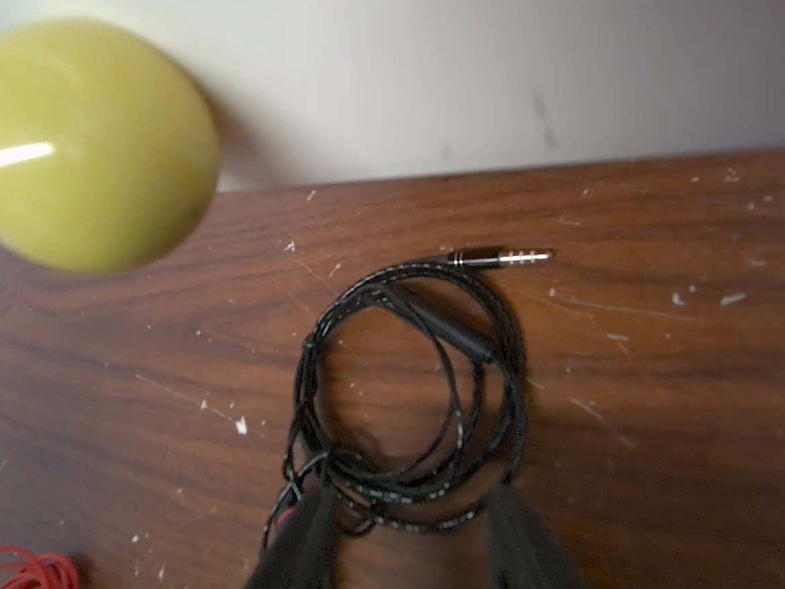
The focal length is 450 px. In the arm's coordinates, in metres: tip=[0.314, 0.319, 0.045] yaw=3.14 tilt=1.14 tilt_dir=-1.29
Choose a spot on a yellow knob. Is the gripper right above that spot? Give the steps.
Yellow knob: at (77, 129)
Where the gripper would land: (396, 517)
Error right in the image ~ 0.005 m (as if seen from straight overhead; perspective puts the point's pixel left of the landing spot)
Error up in the image ~ 0.028 m
Image right, in the arm's axes = (cos(yaw), sin(yaw)) = (cos(3.14), sin(3.14)) = (-1.000, 0.002)
Image up, in the arm's axes = (-sin(yaw), cos(yaw)) = (-0.002, -1.000)
Move = error right * image right + error up * image up = 0.005 * (-1.000, 0.002) + 0.028 * (-0.002, -1.000) = (-0.005, -0.028) m
Target = tip + move = (0.314, 0.319) + (-0.005, -0.028) = (0.309, 0.291) m
Length of the move = sqrt((-0.005)**2 + (-0.028)**2) = 0.028 m
Lined up (within 0.02 m)? 0.028 >= 0.02, so no
